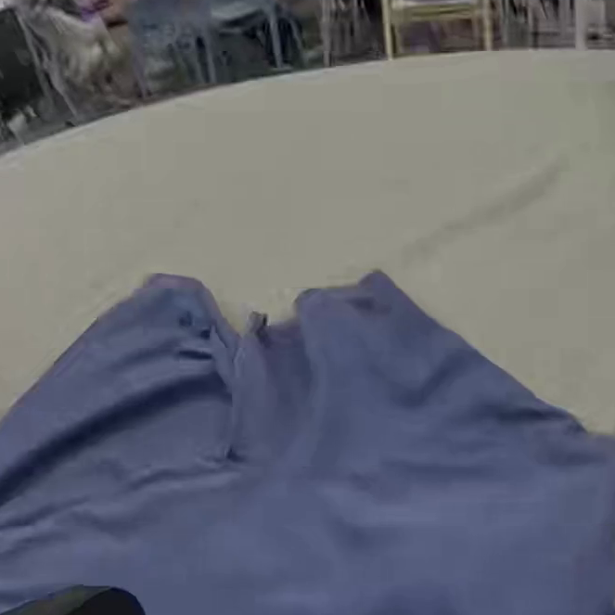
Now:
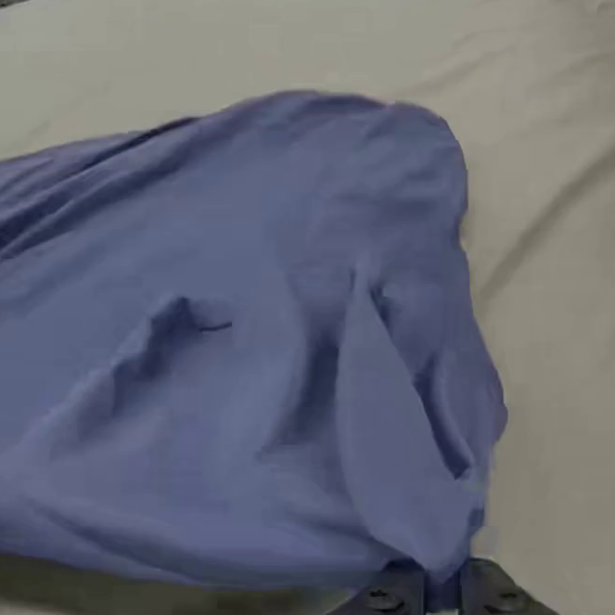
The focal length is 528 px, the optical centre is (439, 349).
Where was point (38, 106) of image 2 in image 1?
[130, 238]
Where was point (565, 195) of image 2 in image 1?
out of view
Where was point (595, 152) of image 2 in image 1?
out of view
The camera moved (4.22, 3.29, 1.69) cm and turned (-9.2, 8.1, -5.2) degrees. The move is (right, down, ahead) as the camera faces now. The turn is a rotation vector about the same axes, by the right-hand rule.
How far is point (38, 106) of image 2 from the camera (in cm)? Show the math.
Same point in image 1: (130, 238)
Lens distortion: too large to triangulate
Depth by eye: about 50.6 cm
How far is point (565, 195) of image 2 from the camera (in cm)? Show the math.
Same point in image 1: out of view, so can't triangulate
Depth by eye: about 42.8 cm
